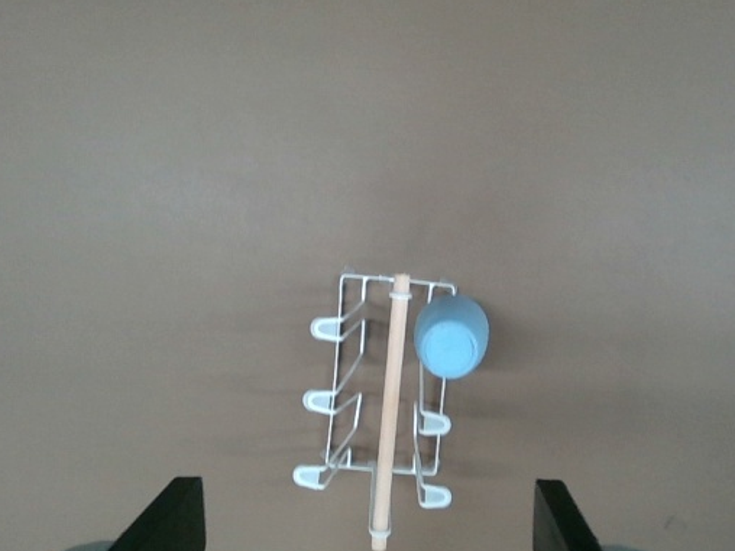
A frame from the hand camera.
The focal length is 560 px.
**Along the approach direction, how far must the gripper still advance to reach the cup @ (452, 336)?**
33.7 cm

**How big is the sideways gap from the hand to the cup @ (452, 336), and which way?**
right by 5.3 cm

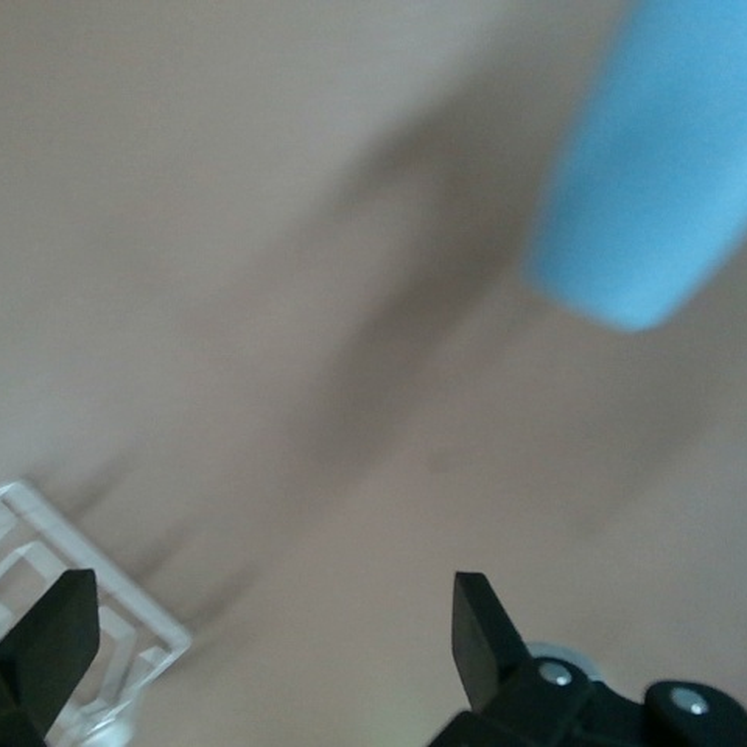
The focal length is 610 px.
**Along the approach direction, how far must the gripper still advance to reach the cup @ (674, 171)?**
5.7 cm

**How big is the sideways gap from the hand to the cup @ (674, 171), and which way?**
right by 13.7 cm

